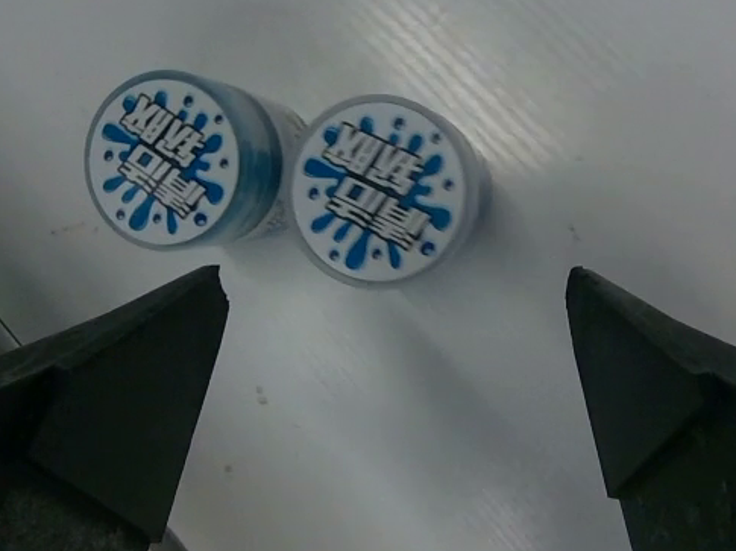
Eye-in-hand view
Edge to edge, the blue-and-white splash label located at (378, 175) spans 6 cm.
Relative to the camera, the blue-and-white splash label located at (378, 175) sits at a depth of 19 cm.
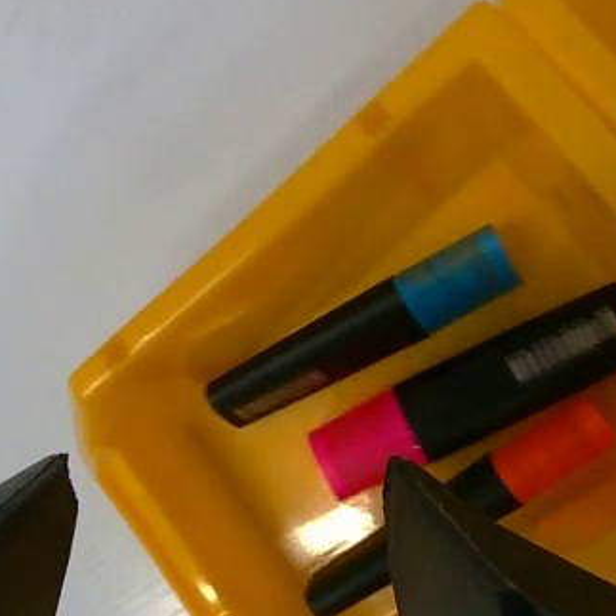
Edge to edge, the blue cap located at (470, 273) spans 2 cm.
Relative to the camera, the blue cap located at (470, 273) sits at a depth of 21 cm.
